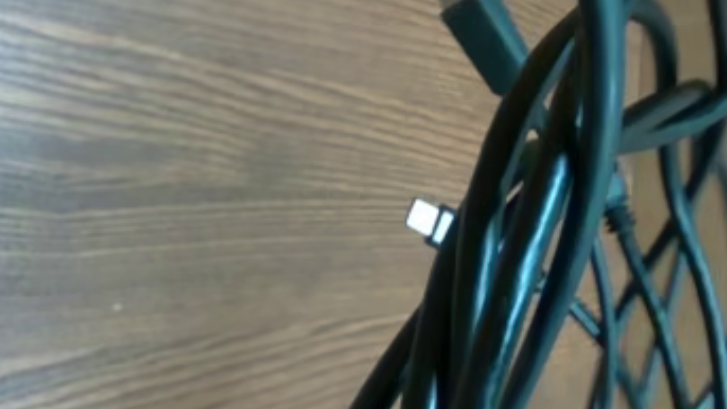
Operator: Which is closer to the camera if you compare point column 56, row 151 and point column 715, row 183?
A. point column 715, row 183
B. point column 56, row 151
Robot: B
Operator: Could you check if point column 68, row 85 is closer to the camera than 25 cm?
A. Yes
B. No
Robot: B
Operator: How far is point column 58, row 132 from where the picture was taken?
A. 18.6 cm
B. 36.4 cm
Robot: B
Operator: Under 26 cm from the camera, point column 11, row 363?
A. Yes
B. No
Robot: B
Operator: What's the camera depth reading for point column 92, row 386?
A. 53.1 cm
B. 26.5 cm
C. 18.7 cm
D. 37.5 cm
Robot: D
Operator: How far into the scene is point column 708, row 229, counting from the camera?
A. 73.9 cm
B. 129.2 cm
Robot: A
